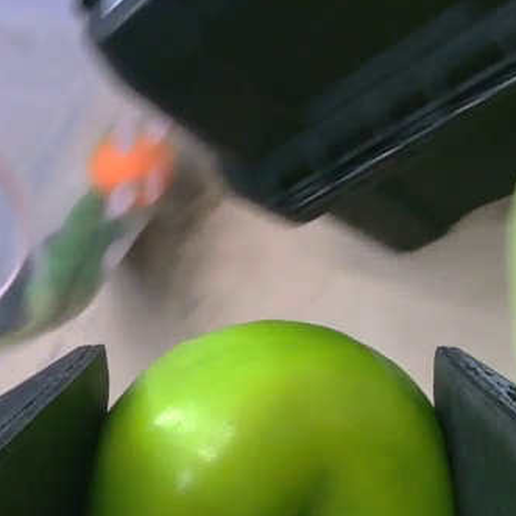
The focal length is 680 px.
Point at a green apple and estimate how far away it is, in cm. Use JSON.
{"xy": [275, 454], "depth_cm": 11.7}
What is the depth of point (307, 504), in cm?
11.8
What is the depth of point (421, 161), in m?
0.291
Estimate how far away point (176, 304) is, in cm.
49.1
